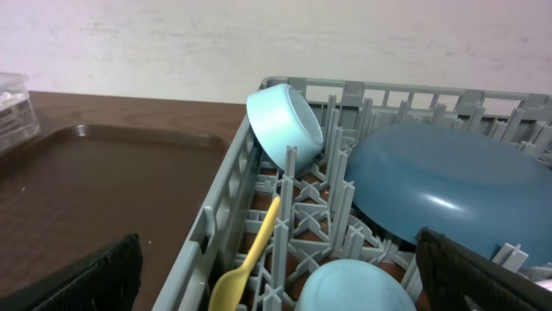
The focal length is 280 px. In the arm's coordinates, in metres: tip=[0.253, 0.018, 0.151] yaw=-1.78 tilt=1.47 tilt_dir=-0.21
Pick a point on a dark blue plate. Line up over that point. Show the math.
Dark blue plate: at (445, 180)
Going straight down, the gripper lands: below the picture
Offset right in the picture: about 0.143 m
Offset up in the picture: about 0.126 m
Picture right, in the arm's axes = (cos(yaw), sin(yaw)) = (cos(-1.78), sin(-1.78)) = (-0.208, -0.978)
Picture up, in the arm's axes = (-sin(yaw), cos(yaw)) = (0.978, -0.208)
Move = offset right * picture right + offset up * picture up = 0.143 * (-0.208, -0.978) + 0.126 * (0.978, -0.208) = (0.093, -0.166) m
New position = tip + move = (0.253, 0.018) + (0.093, -0.166) = (0.346, -0.148) m
Length of the move = sqrt(0.093^2 + (-0.166)^2) = 0.190 m
Lined up to begin with (within 0.02 m)? 0.190 >= 0.02, so no
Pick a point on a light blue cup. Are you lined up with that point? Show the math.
Light blue cup: at (349, 286)
Going straight down, the gripper lands: below the picture
Offset right in the picture: about 0.040 m
Offset up in the picture: about 0.025 m
Picture right, in the arm's axes = (cos(yaw), sin(yaw)) = (cos(-1.78), sin(-1.78)) = (-0.208, -0.978)
Picture up, in the arm's axes = (-sin(yaw), cos(yaw)) = (0.978, -0.208)
Move = offset right * picture right + offset up * picture up = 0.040 * (-0.208, -0.978) + 0.025 * (0.978, -0.208) = (0.016, -0.044) m
New position = tip + move = (0.253, 0.018) + (0.016, -0.044) = (0.269, -0.026) m
Length of the move = sqrt(0.016^2 + (-0.044)^2) = 0.047 m
Lined up (within 0.02 m)? 0.047 >= 0.02, so no
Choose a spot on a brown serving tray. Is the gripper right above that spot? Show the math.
Brown serving tray: at (102, 182)
Going straight down, the gripper lands: below the picture
Offset right in the picture: about -0.230 m
Offset up in the picture: about 0.235 m
Picture right, in the arm's axes = (cos(yaw), sin(yaw)) = (cos(-1.78), sin(-1.78)) = (-0.208, -0.978)
Picture up, in the arm's axes = (-sin(yaw), cos(yaw)) = (0.978, -0.208)
Move = offset right * picture right + offset up * picture up = -0.230 * (-0.208, -0.978) + 0.235 * (0.978, -0.208) = (0.278, 0.176) m
New position = tip + move = (0.253, 0.018) + (0.278, 0.176) = (0.531, 0.194) m
Length of the move = sqrt(0.278^2 + 0.176^2) = 0.329 m
Lined up (within 0.02 m)? 0.329 >= 0.02, so no
